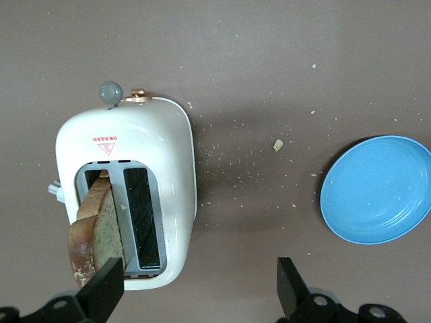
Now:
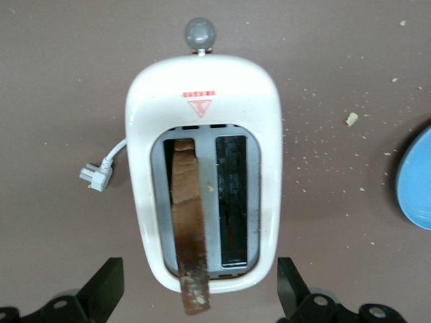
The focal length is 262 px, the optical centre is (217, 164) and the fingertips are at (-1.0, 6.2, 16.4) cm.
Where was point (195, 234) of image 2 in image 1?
[83, 243]
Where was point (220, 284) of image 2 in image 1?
[138, 282]
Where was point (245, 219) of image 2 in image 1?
[156, 231]
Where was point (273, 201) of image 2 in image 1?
[174, 218]
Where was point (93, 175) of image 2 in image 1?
[58, 190]
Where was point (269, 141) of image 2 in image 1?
[162, 173]
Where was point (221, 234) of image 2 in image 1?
[138, 243]
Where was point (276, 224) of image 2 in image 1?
[181, 235]
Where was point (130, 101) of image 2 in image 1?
[57, 143]
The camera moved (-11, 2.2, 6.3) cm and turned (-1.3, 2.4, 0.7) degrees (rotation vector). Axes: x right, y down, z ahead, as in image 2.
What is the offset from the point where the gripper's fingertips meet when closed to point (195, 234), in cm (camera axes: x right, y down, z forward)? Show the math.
Same point in image 1: (83, 243)
Lens distortion: small
With the camera's turn undone = (83, 243) rotated by (1.3, -2.4, -0.7) degrees = (71, 240)
Parallax in x = 71 - 195 = -124 px
Pixels from centre = 71 - 217 = -146 px
Depth = (focal length · move right - pixels from centre · move ahead) / parallax = (262 · (-11) - (-146) · 6.3) / (-124) = (-2882 - (-919.8)) / (-124) = -1962.2 / (-124) = 15.8 cm
Right of the camera = (x - centre x) · depth / focal length = (195 - 217) · 15.8 / 262 = -1.3 cm
Down from the camera = (y - centre y) · depth / focal length = (234 - 164) · 15.8 / 262 = 4.2 cm
From the fingertips = (right, down, depth) - fingertips = (-1.3, 4.2, 15.8) - (-1.0, 6.2, 16.4) = (-0.3, -2.0, -0.6) cm
Between the fingers? no
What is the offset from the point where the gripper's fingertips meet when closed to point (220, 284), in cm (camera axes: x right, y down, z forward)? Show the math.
Same point in image 1: (138, 282)
Lens distortion: small
With the camera's turn undone = (138, 282) rotated by (1.3, -2.4, -0.7) degrees = (128, 277)
Parallax in x = 128 - 220 = -92 px
Pixels from centre = 128 - 217 = -89 px
Depth = (focal length · move right - pixels from centre · move ahead) / parallax = (262 · (-11) - (-89) · 6.3) / (-92) = (-2882 - (-560.7)) / (-92) = -2321.3 / (-92) = 25.2 cm
Right of the camera = (x - centre x) · depth / focal length = (220 - 217) · 25.2 / 262 = 0.3 cm
Down from the camera = (y - centre y) · depth / focal length = (284 - 164) · 25.2 / 262 = 11.5 cm
From the fingertips = (right, down, depth) - fingertips = (0.3, 11.5, 25.2) - (-1.0, 6.2, 16.4) = (1.3, 5.3, 8.8) cm
Between the fingers? no
